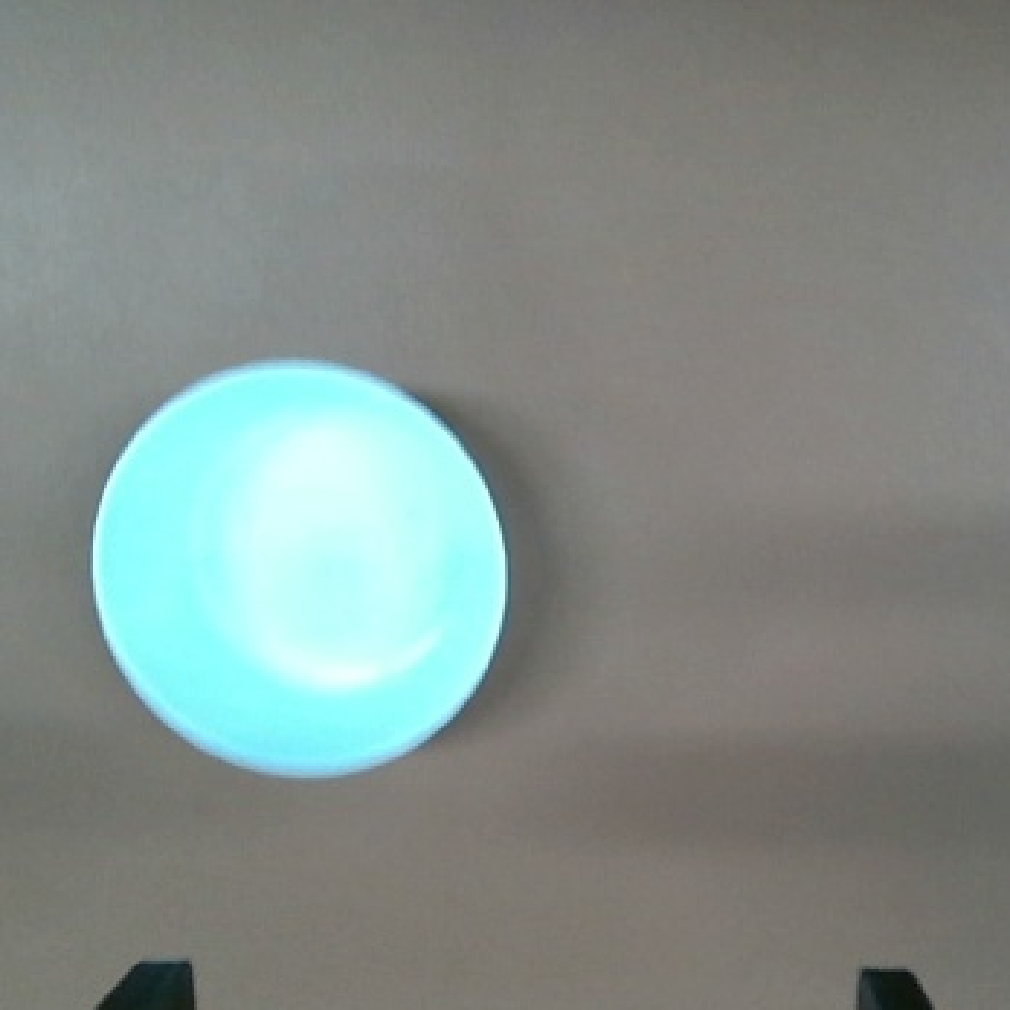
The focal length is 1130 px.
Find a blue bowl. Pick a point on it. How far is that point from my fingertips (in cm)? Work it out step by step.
Where the fingertips would meet: at (537, 994), depth ≈ 16.4 cm
Blue bowl: at (297, 529), depth ≈ 36.0 cm
Forward = object depth - fingertip depth = 36.0 - 16.4 = 19.6 cm
Right of the fingertips ≈ -9.0 cm
Down from the fingertips ≈ -7.7 cm
Straight-line distance = sqrt(forward^2 + right^2 + down^2) = sqrt(19.6^2 + (-9.0)^2 + (-7.7)^2) = 22.9 cm
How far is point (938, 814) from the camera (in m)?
0.387
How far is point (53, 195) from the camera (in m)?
0.347
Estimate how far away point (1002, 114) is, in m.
0.350
